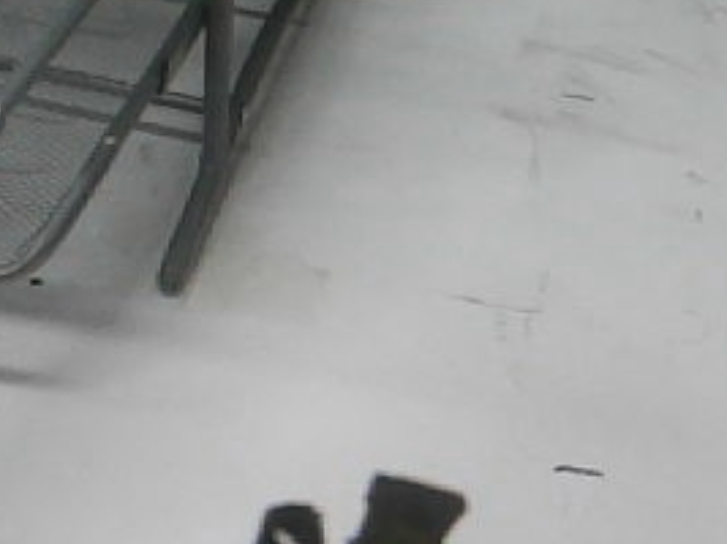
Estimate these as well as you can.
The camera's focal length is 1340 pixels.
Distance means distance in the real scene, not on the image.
| dist the spot at <112, 507> to the spot at <6, 178> | 150 mm |
| depth at the spot at <450, 96> | 582 mm |
| the spot at <570, 382> depth (from camera) | 460 mm |
| the spot at <404, 534> camera depth | 104 mm |
| the spot at <6, 178> depth (from camera) | 494 mm |
